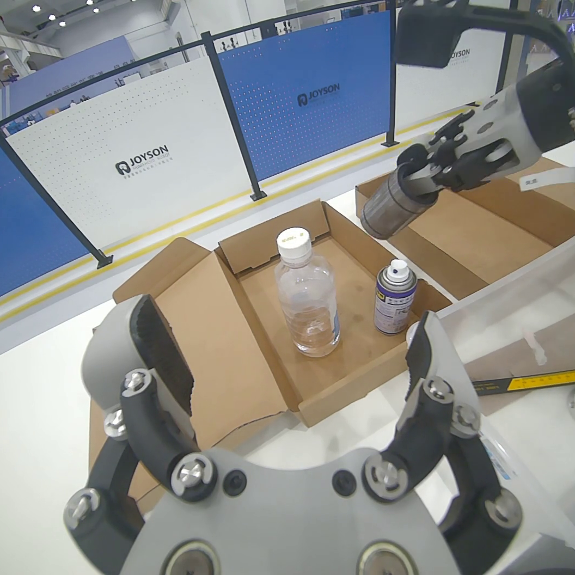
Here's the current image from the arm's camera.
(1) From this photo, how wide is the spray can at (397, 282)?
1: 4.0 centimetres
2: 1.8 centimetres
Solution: 1
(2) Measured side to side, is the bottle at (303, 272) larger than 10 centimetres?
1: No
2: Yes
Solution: 1
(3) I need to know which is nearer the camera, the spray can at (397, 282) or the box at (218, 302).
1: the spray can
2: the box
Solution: 1
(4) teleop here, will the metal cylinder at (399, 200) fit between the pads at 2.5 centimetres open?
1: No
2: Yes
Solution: 1
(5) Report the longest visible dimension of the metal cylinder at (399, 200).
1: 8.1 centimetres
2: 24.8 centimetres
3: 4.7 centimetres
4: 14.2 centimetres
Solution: 1
